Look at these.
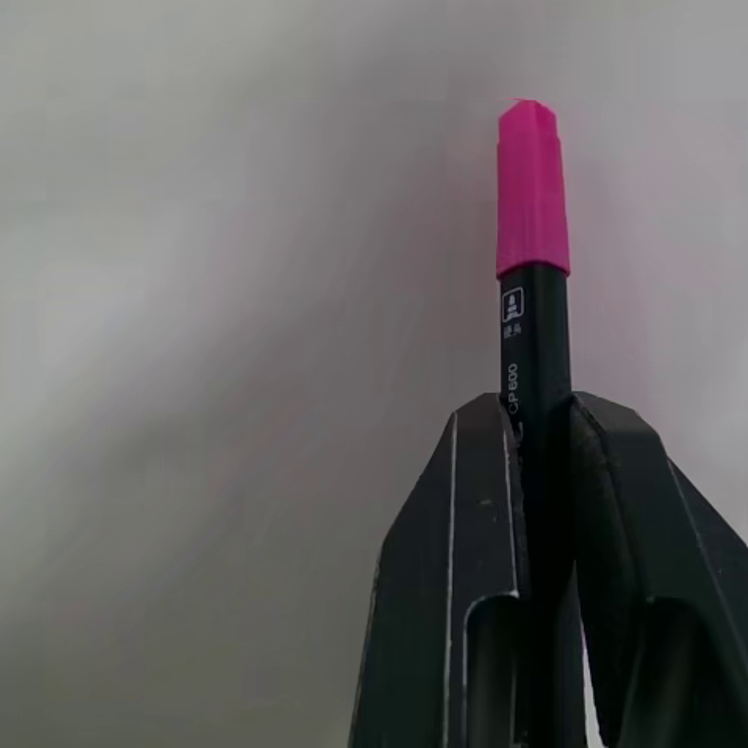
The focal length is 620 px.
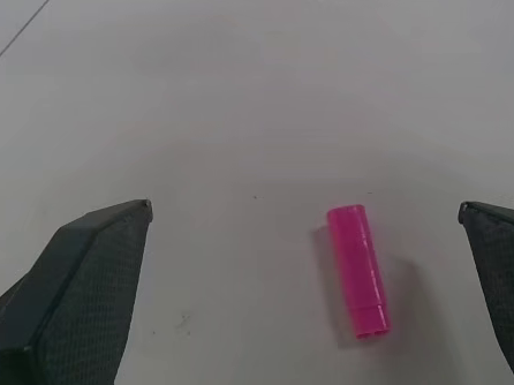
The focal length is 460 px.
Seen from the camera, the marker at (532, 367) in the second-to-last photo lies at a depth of 0.095 meters.
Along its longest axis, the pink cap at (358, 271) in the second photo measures 0.032 meters.
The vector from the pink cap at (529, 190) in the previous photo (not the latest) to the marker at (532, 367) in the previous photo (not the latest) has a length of 0.031 meters.
